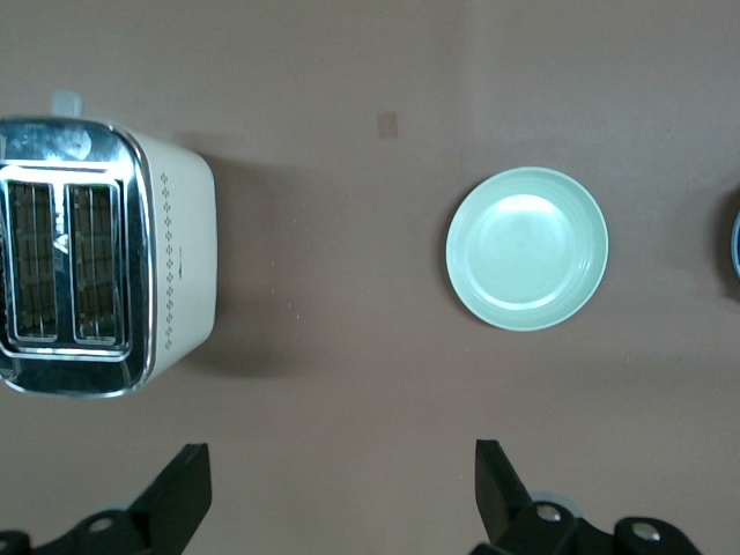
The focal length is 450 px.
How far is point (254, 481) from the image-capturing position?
610 mm

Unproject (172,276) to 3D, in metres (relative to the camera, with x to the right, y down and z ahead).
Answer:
(-0.193, -0.005, 0.429)

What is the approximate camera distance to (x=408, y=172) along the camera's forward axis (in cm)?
55.2

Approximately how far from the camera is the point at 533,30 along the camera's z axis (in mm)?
530

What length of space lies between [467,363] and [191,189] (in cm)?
39.3

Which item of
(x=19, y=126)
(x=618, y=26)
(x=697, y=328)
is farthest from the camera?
(x=697, y=328)

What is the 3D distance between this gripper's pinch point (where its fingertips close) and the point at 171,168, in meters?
0.363

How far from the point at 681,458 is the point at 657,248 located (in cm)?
29.4

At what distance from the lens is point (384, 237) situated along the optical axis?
56.3cm

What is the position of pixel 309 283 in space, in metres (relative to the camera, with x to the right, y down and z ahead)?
(-0.082, 0.002, 0.571)

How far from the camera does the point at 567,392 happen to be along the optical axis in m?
0.593

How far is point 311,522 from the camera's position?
24.38 inches

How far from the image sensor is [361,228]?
561mm

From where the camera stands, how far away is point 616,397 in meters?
0.594

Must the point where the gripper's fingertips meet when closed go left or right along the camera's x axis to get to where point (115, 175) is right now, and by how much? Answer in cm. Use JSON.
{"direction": "left", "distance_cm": 20.7}

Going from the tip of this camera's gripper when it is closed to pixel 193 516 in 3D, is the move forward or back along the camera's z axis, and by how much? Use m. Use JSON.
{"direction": "back", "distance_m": 0.029}

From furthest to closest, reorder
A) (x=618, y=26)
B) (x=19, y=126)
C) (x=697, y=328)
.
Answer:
1. (x=697, y=328)
2. (x=618, y=26)
3. (x=19, y=126)

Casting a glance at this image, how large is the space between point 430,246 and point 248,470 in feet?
1.275

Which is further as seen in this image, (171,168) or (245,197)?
(245,197)

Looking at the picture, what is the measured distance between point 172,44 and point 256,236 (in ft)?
0.808

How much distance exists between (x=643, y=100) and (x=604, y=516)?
55.4cm

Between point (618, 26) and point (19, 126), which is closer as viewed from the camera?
point (19, 126)

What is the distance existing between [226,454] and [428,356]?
30.5cm

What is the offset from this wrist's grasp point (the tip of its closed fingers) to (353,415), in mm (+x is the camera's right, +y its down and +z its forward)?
(-17, 115, 433)

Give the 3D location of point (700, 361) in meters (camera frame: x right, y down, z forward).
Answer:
(0.432, 0.104, 0.588)

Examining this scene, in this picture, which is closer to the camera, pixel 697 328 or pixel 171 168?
pixel 171 168

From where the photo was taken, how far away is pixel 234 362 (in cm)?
58.5
